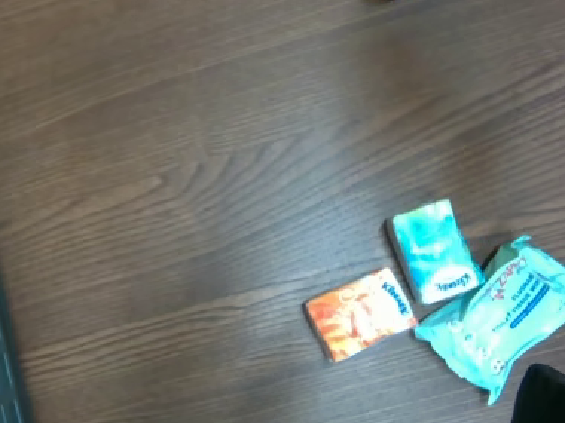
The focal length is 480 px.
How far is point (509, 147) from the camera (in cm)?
41.6
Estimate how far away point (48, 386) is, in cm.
42.1
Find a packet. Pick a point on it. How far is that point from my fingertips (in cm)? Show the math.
Where the fingertips would meet: at (223, 394), depth ≈ 9.5 cm
Packet: at (485, 328), depth ≈ 36.8 cm
Forward = object depth - fingertip depth = 36.8 - 9.5 = 27.3 cm
Right of the fingertips ≈ 19.8 cm
Down from the fingertips ≈ 4.7 cm
Total distance = √(forward² + right² + down²) = √(27.3² + 19.8² + 4.7²) = 34.1 cm
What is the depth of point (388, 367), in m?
0.396
